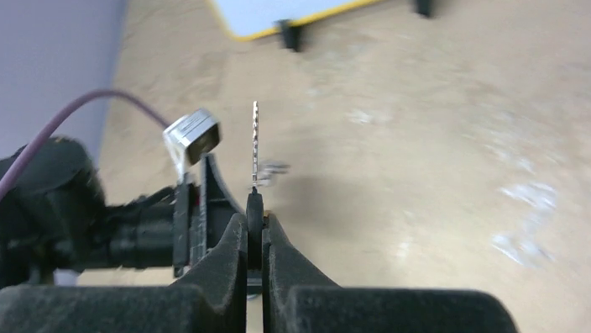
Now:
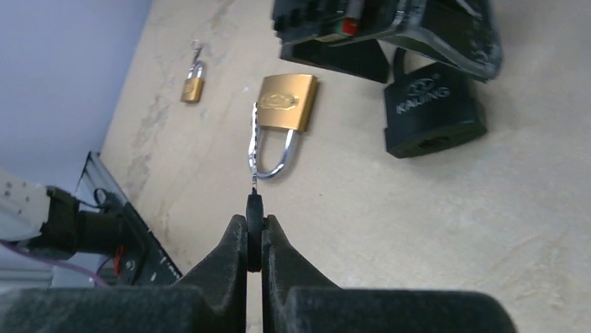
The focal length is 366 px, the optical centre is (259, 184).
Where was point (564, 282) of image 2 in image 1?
hidden
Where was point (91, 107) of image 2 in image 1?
hidden
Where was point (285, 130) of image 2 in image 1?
hidden
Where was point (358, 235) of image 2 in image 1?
hidden
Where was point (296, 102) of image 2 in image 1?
hidden
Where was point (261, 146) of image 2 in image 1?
hidden
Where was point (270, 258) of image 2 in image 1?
on the gripper
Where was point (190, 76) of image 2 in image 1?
hidden
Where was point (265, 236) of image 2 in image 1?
on the gripper
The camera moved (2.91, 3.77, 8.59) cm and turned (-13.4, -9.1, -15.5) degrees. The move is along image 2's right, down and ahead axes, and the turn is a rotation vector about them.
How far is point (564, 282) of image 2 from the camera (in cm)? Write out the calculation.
In image 1: hidden, so can't triangulate
Depth by eye ≈ 17.6 cm
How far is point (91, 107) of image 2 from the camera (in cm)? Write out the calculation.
In image 1: hidden, so can't triangulate
Depth by eye ≈ 74.2 cm
